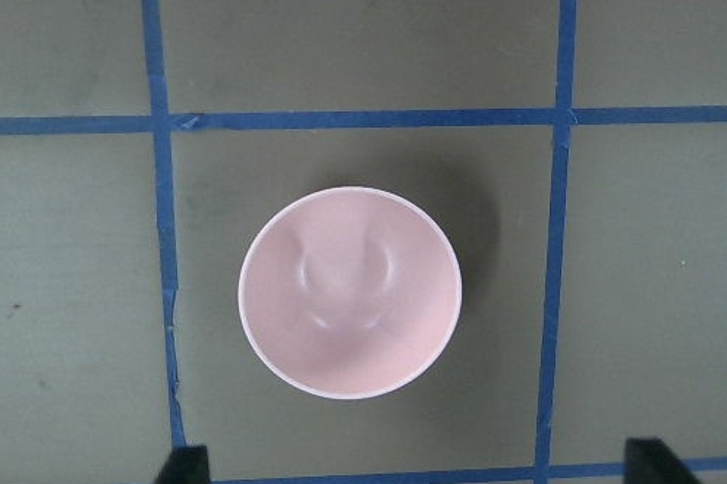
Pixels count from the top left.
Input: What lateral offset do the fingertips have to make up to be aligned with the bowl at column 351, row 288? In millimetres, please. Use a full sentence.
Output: Measured sideways from the fingers, the position of the bowl at column 351, row 288 is 21 mm left.
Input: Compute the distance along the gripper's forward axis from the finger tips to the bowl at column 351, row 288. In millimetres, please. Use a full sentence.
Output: Moving straight along its axis, the tool tip reaches the level of the bowl at column 351, row 288 after 256 mm.
